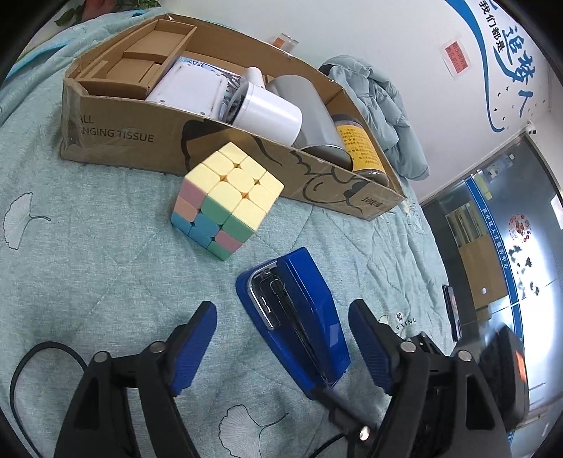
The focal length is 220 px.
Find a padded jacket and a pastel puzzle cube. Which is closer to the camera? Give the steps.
Padded jacket: at (383, 105), depth ≈ 51.4 cm
Pastel puzzle cube: at (228, 199), depth ≈ 13.5 cm
Comparison: 13.5 < 51.4
Closer to the camera: pastel puzzle cube
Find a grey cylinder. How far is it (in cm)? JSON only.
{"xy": [309, 105], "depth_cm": 20.6}
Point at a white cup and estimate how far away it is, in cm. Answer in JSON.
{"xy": [271, 112], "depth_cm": 15.3}
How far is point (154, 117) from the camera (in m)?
0.117
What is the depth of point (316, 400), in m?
0.158
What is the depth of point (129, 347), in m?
0.103
